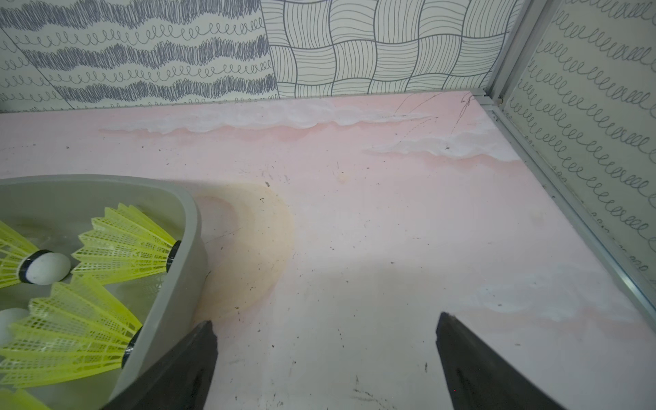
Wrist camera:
Q1. How far do I shift left or right to line up with the shallow grey plastic storage box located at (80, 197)?
A1. Left 0.231 metres.

Q2. Determine if the end effector, advanced 0.3 metres along its pointing direction, would still be short of the shallow grey plastic storage box. Reply YES or NO.
A2. NO.

